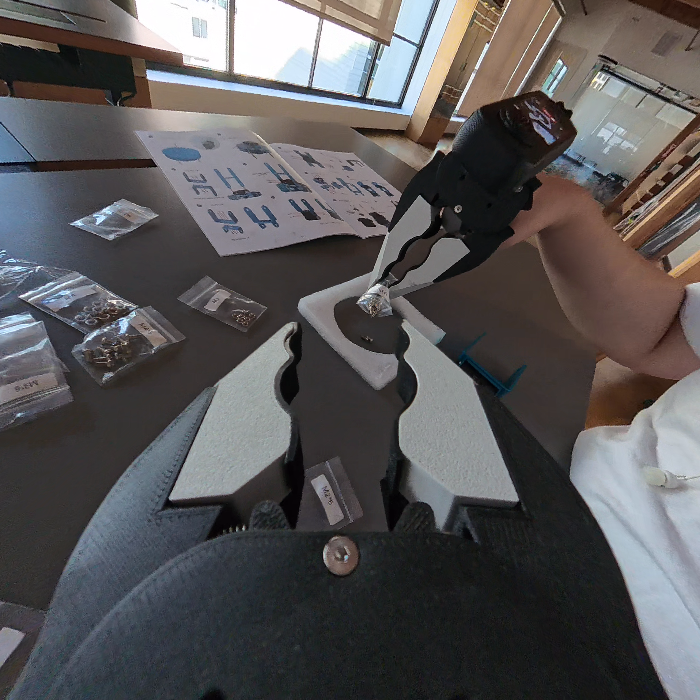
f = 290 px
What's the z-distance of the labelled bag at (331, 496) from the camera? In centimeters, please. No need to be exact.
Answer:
Depth: 20 centimeters.
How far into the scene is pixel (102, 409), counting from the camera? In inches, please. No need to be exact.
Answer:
Roughly 7 inches from the viewpoint.
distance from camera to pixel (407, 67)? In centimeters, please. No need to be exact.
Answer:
498 centimeters.
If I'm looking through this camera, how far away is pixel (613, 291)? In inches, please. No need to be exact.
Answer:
12 inches or so.
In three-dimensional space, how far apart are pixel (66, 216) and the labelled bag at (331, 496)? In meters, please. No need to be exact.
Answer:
They're about 0.34 meters apart.
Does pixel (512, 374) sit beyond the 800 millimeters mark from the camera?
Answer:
No.
